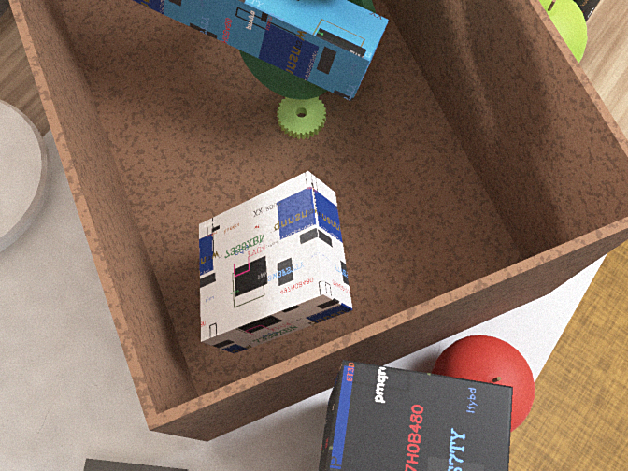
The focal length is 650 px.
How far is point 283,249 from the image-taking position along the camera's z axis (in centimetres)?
34.8

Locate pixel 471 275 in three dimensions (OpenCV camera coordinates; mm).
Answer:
(114, 29, 472)

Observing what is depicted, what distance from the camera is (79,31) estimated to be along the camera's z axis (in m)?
0.536

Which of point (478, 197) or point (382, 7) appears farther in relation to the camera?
point (382, 7)

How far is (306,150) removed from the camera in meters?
0.503

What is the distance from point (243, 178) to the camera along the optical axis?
49.5cm

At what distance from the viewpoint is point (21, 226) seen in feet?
1.549

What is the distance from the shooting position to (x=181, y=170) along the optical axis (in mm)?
497

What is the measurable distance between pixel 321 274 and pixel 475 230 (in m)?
0.196

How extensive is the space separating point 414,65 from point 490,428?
346mm

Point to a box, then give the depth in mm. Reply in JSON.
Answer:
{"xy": [272, 265], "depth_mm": 348}

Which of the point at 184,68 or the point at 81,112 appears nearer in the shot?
the point at 81,112

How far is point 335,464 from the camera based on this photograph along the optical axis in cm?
25.3

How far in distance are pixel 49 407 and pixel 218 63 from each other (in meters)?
0.287

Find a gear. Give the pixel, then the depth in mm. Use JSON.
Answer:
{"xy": [303, 123], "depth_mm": 501}

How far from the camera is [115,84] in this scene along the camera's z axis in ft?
1.707

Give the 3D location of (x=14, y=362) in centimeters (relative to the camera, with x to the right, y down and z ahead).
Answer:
(-20.6, 8.7, 45.2)

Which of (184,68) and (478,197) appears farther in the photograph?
(184,68)

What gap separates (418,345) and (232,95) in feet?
0.802
